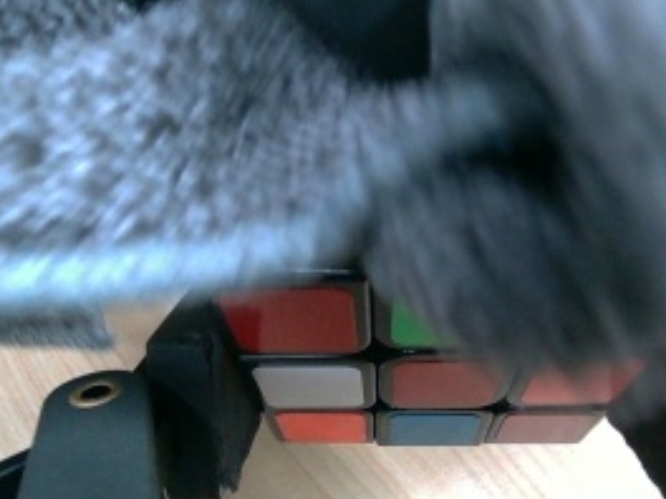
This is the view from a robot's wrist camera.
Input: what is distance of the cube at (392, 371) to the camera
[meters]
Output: It's 0.077 m away.
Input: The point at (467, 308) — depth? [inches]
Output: It's roughly 2.4 in from the lens.
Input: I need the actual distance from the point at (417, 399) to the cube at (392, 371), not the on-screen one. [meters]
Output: Just about 0.009 m.
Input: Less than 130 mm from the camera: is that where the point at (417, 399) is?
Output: yep
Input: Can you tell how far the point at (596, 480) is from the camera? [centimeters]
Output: Somewhere near 16.1 cm.
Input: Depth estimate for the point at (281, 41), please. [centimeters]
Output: Roughly 6.7 cm.
